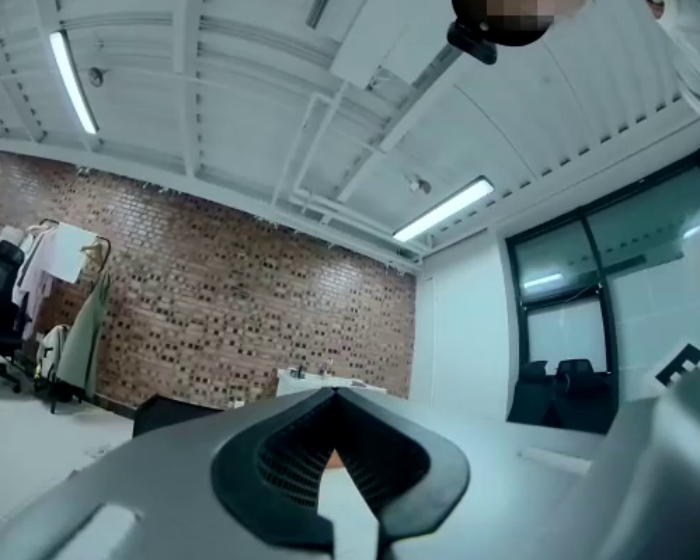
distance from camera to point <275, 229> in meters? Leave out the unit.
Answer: 2.39
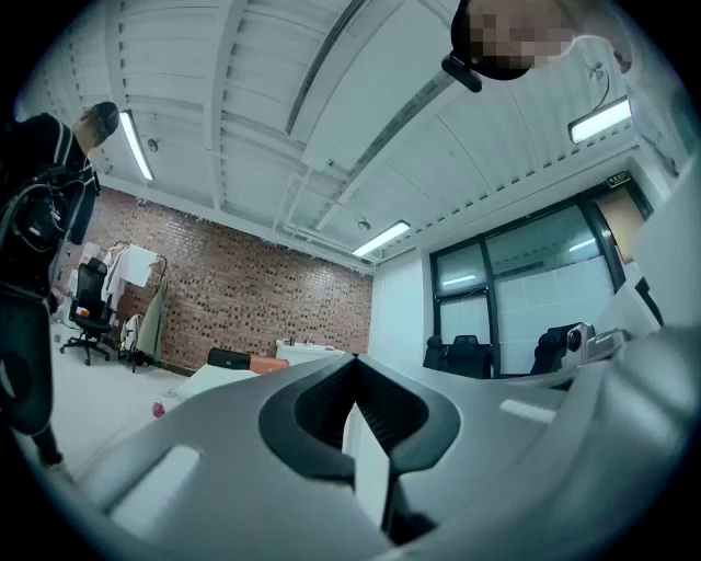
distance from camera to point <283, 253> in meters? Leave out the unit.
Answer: 2.83
